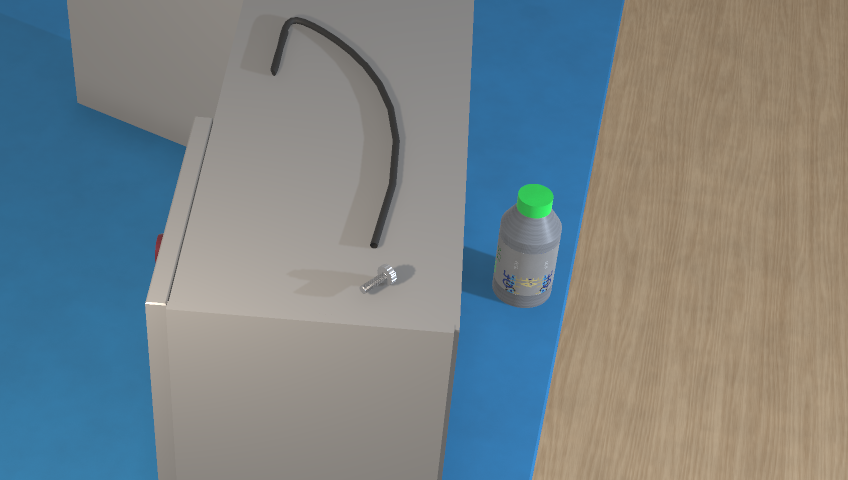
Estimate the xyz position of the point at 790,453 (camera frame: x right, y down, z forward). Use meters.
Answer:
(0.562, 0.327, 2.343)

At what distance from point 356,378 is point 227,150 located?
0.683 feet

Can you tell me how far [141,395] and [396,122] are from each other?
0.311 meters

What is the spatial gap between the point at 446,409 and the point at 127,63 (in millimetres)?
567

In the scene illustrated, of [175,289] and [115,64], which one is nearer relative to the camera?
[175,289]

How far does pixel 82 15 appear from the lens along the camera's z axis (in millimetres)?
1436

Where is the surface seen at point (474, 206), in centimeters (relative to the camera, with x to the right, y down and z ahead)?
(4.8, -3.2, 144.3)

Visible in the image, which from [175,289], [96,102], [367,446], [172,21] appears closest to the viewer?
[175,289]

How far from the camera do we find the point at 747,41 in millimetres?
3174

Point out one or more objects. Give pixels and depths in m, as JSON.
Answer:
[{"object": "bolt", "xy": [382, 277], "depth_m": 1.020}]

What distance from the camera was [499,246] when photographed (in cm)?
132.3

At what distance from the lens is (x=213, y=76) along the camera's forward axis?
4.594 ft

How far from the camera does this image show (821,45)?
10.438ft

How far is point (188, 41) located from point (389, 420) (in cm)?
48.8

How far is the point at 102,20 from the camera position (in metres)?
1.427

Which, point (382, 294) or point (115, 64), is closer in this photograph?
point (382, 294)

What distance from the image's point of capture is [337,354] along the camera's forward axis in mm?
1017

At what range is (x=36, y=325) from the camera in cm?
129.0
